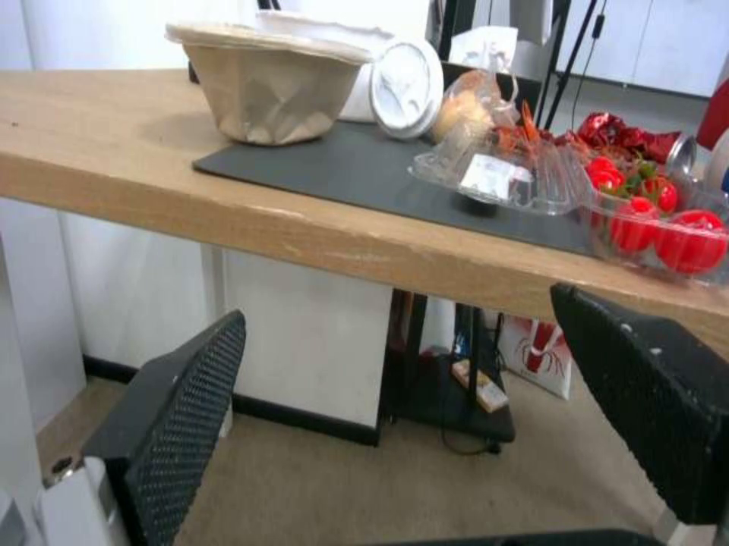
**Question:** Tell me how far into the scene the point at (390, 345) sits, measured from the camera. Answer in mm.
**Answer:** 1288

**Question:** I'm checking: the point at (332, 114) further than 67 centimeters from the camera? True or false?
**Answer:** false

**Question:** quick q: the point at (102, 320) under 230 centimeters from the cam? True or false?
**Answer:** true

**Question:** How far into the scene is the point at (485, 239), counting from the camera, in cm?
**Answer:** 22.5

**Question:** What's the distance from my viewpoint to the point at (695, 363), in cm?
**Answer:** 7.7

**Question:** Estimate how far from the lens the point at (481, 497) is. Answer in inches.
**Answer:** 39.1

